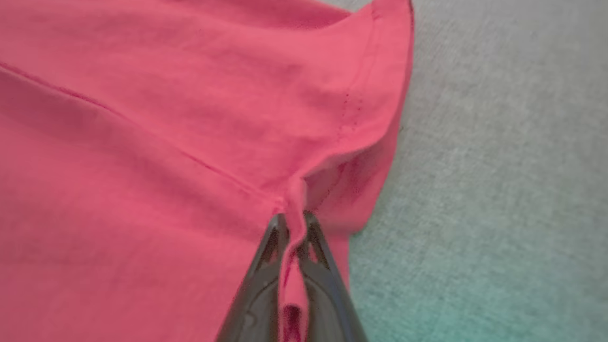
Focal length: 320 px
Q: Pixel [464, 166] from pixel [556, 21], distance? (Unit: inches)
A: 4.9 in
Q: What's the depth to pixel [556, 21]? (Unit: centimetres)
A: 18.2 cm
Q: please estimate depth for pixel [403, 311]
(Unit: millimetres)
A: 97 mm
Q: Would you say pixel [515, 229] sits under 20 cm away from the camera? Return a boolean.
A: true
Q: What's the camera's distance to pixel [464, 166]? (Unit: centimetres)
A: 12.5 cm
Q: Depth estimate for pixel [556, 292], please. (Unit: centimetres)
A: 9.6 cm
